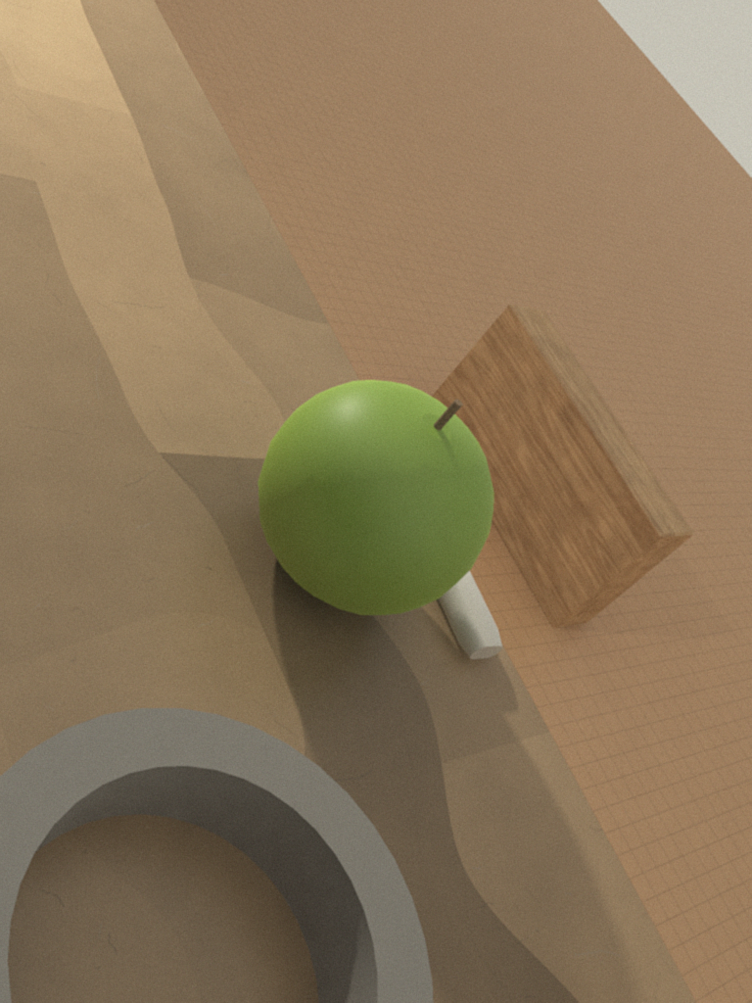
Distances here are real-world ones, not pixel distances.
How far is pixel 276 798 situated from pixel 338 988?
0.139 feet

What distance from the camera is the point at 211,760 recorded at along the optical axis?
22.6cm

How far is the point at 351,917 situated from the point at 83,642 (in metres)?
0.091

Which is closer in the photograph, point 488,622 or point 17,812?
point 17,812

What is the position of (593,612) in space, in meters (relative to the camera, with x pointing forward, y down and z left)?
(1.866, 0.198, -0.389)

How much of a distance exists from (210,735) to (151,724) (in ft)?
0.045

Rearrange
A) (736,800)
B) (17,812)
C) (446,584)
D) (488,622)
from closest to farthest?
(17,812), (446,584), (488,622), (736,800)

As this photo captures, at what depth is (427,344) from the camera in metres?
2.230

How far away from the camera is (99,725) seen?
21.6cm

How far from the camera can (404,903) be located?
23.0 centimetres

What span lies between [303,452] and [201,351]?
0.094m

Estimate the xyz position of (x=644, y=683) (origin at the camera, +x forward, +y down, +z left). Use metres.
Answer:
(1.890, 0.328, -0.486)

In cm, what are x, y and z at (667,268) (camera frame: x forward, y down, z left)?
(340.8, -75.8, -94.9)

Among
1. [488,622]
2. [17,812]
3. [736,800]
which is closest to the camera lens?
[17,812]

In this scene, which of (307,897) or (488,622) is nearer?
(307,897)

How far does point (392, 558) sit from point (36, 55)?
27.6 centimetres

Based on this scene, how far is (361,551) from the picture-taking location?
272mm

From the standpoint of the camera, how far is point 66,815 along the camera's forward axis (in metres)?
0.207

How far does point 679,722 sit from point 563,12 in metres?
4.080

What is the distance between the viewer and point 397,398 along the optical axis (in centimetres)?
28.6

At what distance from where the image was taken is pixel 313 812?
23.2cm

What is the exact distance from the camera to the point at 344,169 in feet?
8.344

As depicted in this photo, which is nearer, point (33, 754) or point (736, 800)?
point (33, 754)
